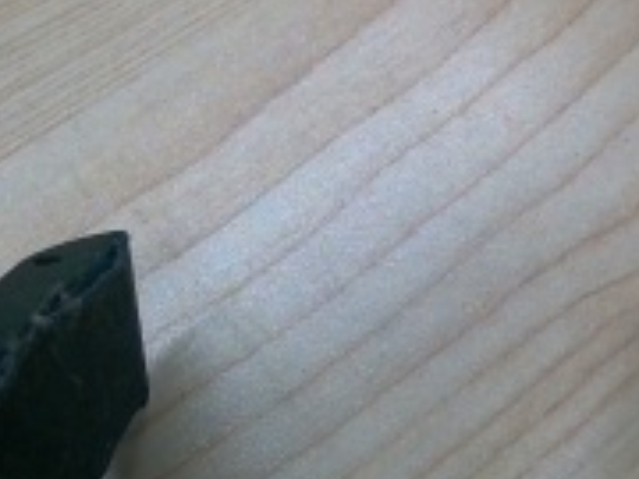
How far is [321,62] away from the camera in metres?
0.125

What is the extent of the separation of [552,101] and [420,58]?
0.022m

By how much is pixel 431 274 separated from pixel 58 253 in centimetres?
4.8

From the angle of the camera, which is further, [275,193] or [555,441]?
[275,193]

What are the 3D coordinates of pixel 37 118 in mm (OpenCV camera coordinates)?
(-42, -18, 122)

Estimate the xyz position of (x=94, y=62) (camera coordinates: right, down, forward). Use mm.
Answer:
(-35, -28, 127)

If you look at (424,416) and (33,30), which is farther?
(33,30)

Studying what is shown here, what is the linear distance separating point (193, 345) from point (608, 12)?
0.086m

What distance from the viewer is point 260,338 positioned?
0.337 feet

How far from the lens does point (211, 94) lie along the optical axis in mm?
123

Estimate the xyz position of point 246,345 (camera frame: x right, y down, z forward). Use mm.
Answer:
(-9, 14, 102)

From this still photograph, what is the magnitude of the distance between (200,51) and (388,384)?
6.3 cm

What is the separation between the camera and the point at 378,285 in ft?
0.346

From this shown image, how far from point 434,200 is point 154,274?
0.041 meters

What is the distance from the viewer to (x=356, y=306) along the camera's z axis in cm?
10.4

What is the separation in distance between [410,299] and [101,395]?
0.140ft

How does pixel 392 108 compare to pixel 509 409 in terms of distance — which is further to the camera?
pixel 392 108

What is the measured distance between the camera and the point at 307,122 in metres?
0.119

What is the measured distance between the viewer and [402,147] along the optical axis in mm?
116

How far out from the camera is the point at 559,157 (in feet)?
0.373

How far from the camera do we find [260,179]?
11.5cm
